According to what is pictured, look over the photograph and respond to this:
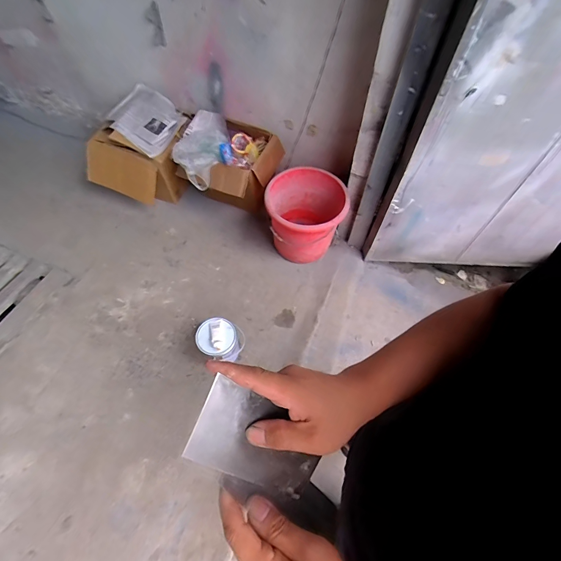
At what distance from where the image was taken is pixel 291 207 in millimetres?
1701

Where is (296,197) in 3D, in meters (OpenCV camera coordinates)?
(0.082, -0.430, 1.667)

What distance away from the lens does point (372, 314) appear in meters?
1.537

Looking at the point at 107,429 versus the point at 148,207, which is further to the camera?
the point at 148,207

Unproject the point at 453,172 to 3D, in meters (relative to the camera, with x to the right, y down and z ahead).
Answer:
(0.636, -0.397, 1.178)

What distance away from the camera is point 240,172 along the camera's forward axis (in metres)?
1.518

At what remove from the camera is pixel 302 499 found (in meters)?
0.323

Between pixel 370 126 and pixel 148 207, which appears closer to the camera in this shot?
pixel 370 126

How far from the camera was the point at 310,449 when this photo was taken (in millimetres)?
269

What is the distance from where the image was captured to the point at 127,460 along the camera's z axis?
47.29 inches

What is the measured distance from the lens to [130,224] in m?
1.849

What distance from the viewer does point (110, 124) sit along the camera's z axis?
1.666 metres

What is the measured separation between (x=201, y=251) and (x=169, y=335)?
0.502 m

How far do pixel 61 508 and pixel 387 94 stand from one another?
181.6 centimetres

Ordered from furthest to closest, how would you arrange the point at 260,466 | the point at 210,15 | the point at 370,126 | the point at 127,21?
1. the point at 127,21
2. the point at 210,15
3. the point at 370,126
4. the point at 260,466

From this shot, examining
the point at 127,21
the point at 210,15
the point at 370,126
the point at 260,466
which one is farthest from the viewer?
the point at 127,21

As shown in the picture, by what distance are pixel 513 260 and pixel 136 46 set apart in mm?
2254

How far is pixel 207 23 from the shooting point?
55.66 inches

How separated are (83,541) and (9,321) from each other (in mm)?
1011

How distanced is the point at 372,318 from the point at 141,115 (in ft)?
5.106

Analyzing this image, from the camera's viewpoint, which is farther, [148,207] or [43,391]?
[148,207]

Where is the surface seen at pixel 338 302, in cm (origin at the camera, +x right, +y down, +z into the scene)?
(28.0, 10.6, 155.7)

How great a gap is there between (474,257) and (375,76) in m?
1.076
